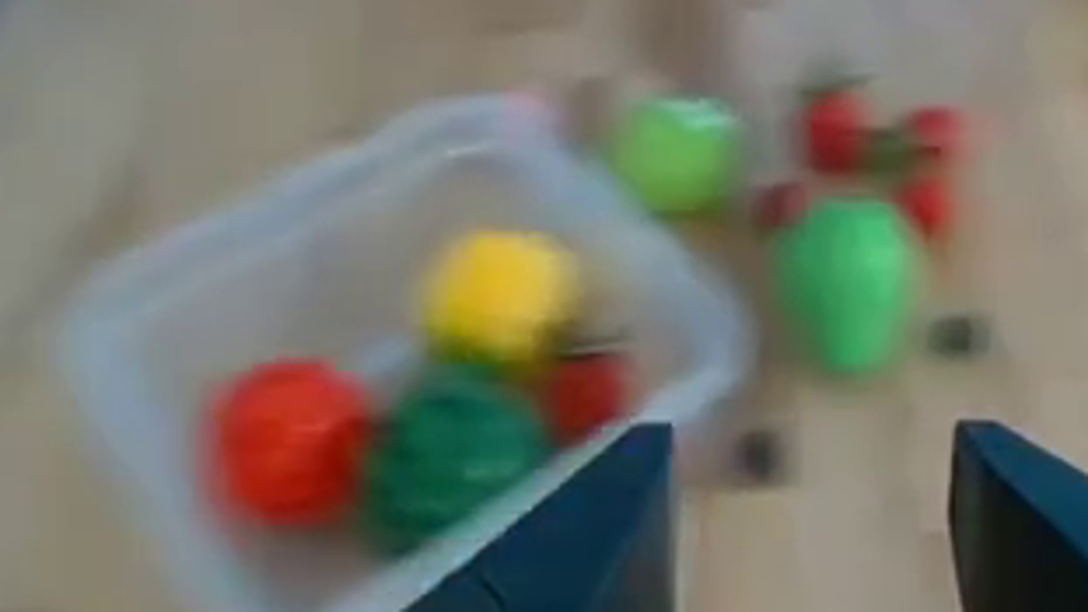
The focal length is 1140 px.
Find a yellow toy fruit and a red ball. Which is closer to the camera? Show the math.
Yellow toy fruit: at (502, 285), depth ≈ 39.4 cm
Red ball: at (292, 417), depth ≈ 35.4 cm
Comparison: 35.4 < 39.4
Closer: red ball
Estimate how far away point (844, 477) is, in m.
0.392
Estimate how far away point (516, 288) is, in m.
0.394
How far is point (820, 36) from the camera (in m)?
0.561
